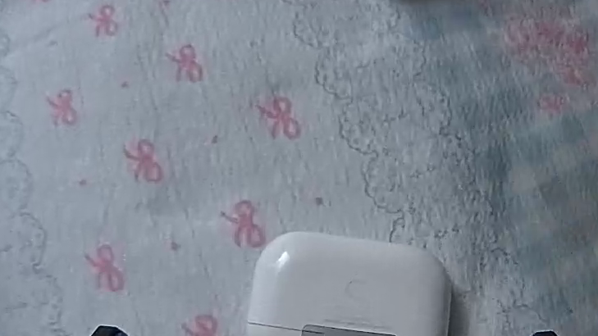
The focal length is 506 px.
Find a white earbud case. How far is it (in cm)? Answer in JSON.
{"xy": [348, 311], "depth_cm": 13.4}
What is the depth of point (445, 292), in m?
0.14
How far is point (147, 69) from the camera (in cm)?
16.4
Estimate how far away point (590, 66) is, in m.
0.17
